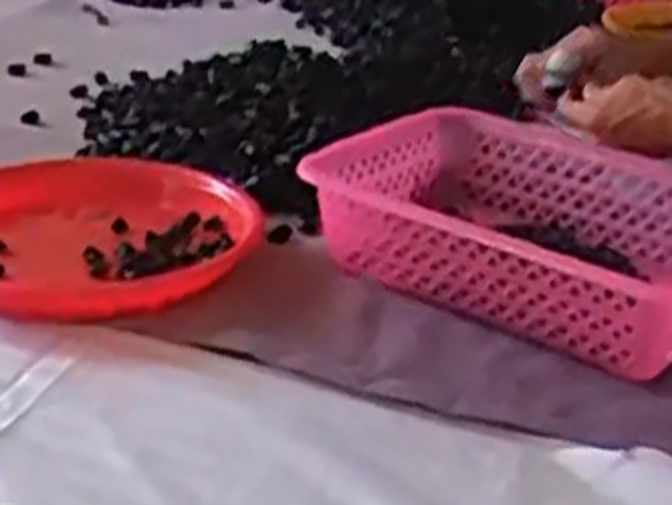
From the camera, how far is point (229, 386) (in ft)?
2.238

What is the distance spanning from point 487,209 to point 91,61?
48.2 cm

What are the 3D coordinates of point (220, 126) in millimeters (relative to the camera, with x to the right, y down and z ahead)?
(-89, -96, 929)

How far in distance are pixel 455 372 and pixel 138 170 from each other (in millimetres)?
324

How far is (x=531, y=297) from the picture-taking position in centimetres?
69.5

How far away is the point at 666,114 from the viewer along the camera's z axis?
73.9 cm

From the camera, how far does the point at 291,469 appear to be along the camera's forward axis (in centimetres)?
60.9

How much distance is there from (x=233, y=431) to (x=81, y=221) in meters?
0.269

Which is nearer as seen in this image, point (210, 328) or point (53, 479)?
point (53, 479)

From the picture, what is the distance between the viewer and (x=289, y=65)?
3.158 ft

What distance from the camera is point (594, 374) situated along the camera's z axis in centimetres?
66.5

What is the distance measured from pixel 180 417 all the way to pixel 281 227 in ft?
0.719

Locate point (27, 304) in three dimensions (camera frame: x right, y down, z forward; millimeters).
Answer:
(-193, 32, 742)

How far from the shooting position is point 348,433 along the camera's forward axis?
0.642 meters

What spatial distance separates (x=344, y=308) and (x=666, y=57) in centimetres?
28.6

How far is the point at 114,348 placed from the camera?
27.96 inches

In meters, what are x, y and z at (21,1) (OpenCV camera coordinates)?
(-0.336, -0.267, 1.284)

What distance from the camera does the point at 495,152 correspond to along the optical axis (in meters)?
0.819

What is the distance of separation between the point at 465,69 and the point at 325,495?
50.6 cm
